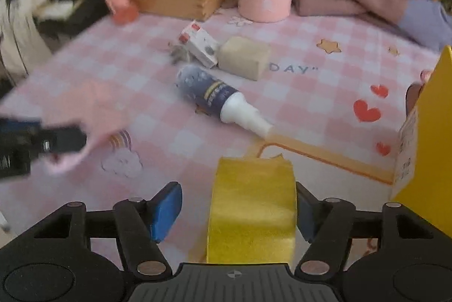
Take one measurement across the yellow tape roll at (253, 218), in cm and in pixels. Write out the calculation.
Real size ≈ 3.6 cm
Opposite edges: (210, 210), (296, 210)
Apparent size = 296 - 210 = 86 px
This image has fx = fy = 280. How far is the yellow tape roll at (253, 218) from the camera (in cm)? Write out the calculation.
Distance from the camera = focal length × real size / apparent size = 280 × 3.6 / 86 = 11.7 cm
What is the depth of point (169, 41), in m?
0.37
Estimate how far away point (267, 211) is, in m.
0.11
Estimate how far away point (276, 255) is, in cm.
10.7
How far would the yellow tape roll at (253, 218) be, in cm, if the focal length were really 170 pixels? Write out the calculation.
Distance from the camera = focal length × real size / apparent size = 170 × 3.6 / 86 = 7.1 cm
